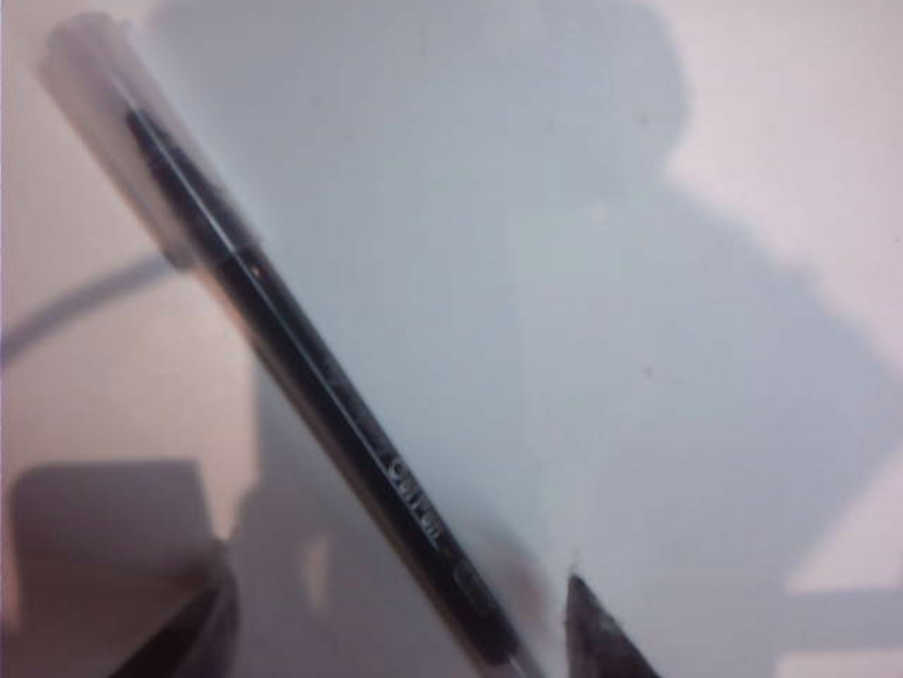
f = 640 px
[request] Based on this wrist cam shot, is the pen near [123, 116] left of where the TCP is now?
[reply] Yes.
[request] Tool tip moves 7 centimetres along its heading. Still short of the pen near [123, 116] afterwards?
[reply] No.
